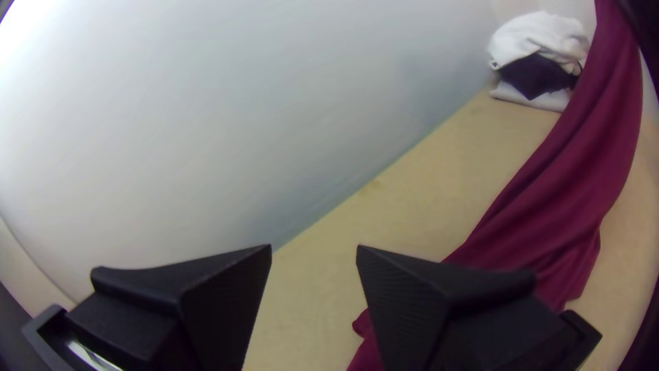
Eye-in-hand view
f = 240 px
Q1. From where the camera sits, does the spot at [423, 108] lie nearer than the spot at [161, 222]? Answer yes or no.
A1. No.

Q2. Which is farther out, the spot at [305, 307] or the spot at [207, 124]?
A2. spot at [207, 124]

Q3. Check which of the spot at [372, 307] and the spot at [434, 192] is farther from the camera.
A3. spot at [434, 192]

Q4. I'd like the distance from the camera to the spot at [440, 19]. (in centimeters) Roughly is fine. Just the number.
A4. 47

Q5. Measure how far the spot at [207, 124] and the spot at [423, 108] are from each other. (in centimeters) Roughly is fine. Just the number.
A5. 53

